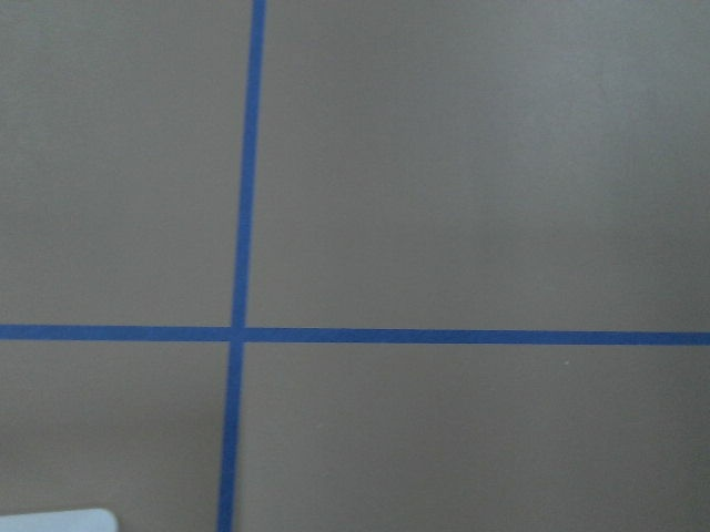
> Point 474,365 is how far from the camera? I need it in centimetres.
37.4
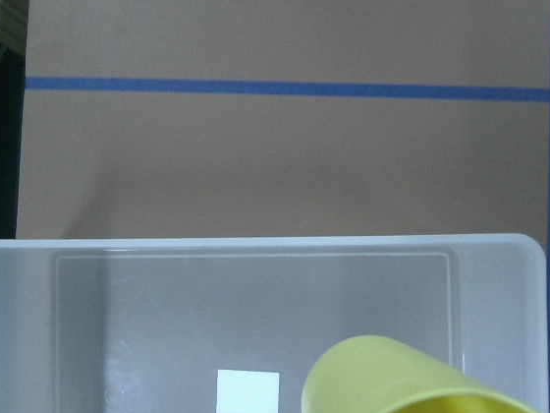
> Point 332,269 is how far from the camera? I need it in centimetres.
32.9
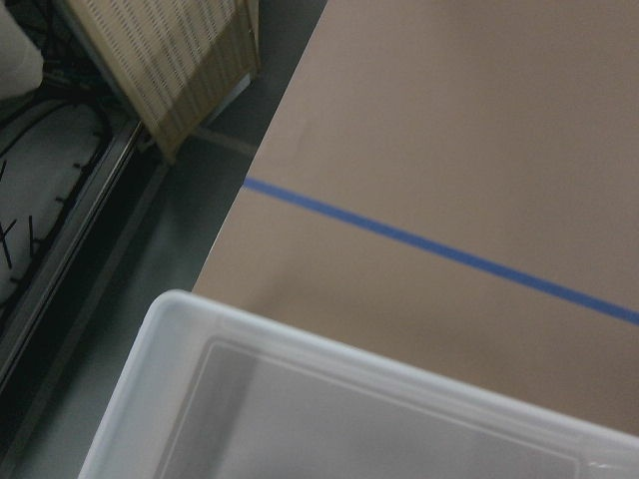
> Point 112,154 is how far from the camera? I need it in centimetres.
119.6
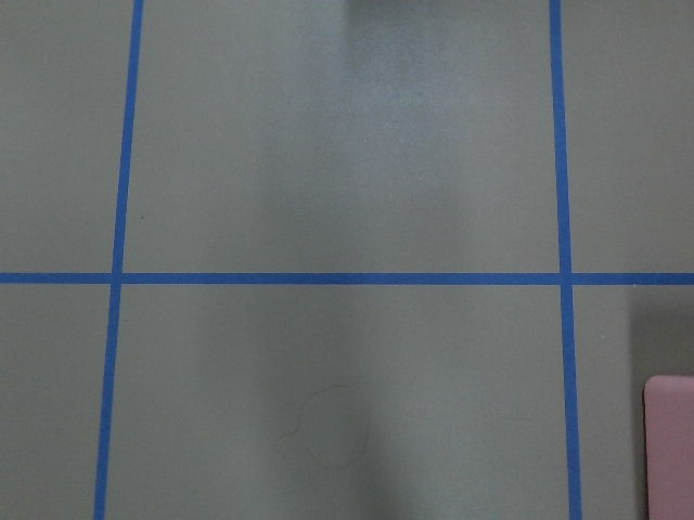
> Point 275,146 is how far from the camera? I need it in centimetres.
46.8
